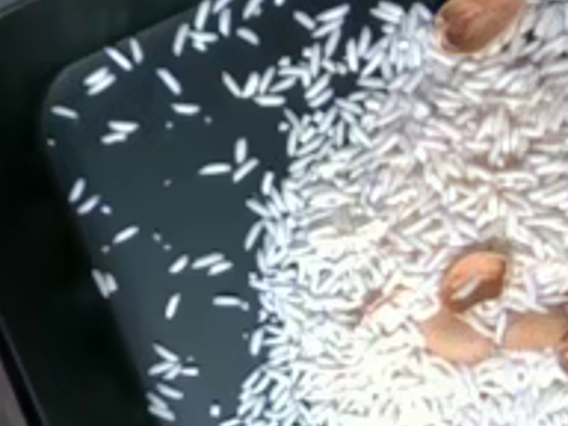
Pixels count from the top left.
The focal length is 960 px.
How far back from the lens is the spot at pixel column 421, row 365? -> It's roughly 22.0 cm from the lens.
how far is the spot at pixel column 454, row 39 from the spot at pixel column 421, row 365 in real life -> About 6.9 cm apart.
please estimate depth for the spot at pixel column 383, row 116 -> I'd estimate 21.4 cm.
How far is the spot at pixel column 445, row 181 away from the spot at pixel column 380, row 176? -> Best guess: 1.3 cm.
